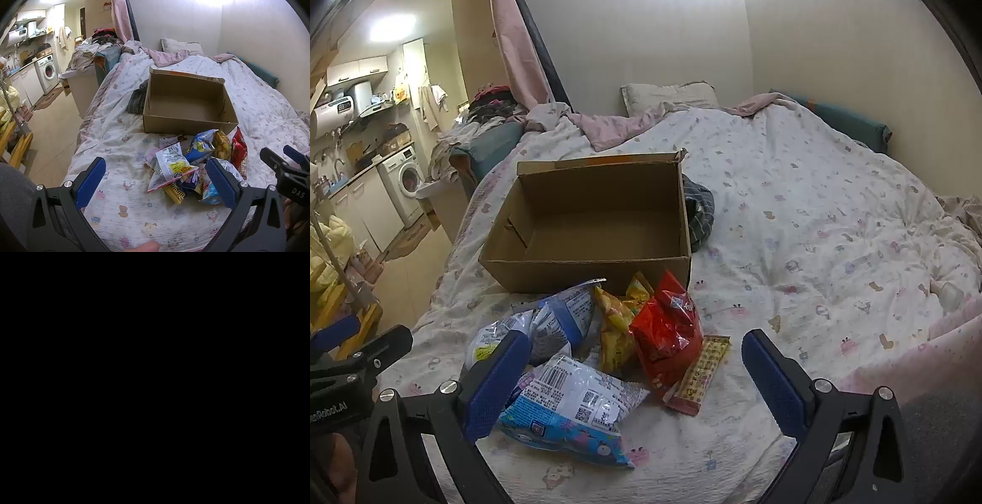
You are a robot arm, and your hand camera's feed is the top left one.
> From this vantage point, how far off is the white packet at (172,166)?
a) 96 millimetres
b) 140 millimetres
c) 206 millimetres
c) 206 millimetres
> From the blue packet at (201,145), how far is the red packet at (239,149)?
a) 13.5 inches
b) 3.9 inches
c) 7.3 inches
b) 3.9 inches
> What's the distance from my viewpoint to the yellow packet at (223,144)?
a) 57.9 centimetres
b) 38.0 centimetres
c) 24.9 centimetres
c) 24.9 centimetres
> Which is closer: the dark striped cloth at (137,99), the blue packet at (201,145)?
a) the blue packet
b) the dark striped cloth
a) the blue packet
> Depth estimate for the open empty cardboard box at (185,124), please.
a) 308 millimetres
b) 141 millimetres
a) 308 millimetres
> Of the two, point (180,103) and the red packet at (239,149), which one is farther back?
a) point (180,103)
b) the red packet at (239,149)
a) point (180,103)
